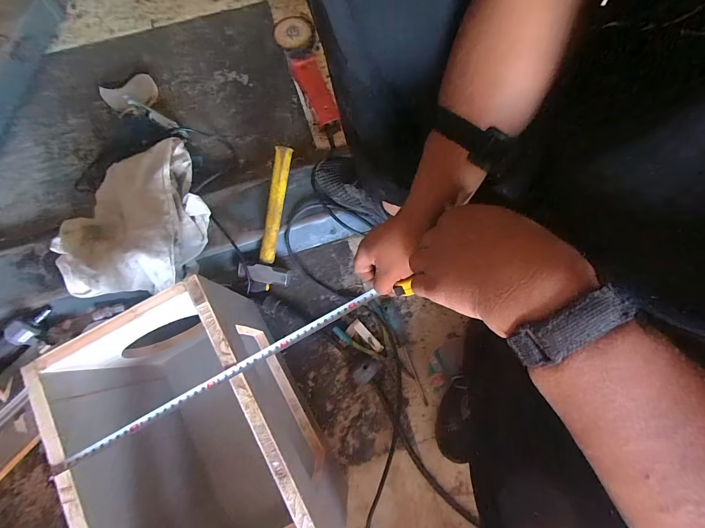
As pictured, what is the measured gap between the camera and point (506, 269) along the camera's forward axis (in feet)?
0.697

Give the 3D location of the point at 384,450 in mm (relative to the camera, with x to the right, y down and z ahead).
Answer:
(61, 362, 631)

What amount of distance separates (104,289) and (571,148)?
73.0cm

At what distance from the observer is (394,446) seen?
0.628 metres

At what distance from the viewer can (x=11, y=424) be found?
0.588 metres

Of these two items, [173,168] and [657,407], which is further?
[173,168]

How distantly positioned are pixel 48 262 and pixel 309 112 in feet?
2.111

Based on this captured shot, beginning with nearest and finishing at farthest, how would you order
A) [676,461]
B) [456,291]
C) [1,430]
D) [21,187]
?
1. [676,461]
2. [456,291]
3. [1,430]
4. [21,187]

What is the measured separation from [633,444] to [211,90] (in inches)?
38.56

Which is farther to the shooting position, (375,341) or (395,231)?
(375,341)

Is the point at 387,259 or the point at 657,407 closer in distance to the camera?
the point at 657,407

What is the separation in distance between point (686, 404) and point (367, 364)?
49.3 cm

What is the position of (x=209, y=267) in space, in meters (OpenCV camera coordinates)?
(-0.301, 0.008, 0.686)

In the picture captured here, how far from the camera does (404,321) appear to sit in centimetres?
68.4

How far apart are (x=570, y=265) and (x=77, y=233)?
2.374ft

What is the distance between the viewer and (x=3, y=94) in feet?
2.496

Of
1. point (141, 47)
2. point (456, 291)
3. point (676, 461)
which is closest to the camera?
point (676, 461)

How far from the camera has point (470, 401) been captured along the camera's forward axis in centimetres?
56.9

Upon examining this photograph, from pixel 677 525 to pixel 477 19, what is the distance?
13.99 inches

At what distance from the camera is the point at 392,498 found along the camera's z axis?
624mm

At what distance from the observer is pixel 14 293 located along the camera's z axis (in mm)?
650

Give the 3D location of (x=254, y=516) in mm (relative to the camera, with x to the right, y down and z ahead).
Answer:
(-172, 443, 571)

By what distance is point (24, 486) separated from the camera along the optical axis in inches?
23.54
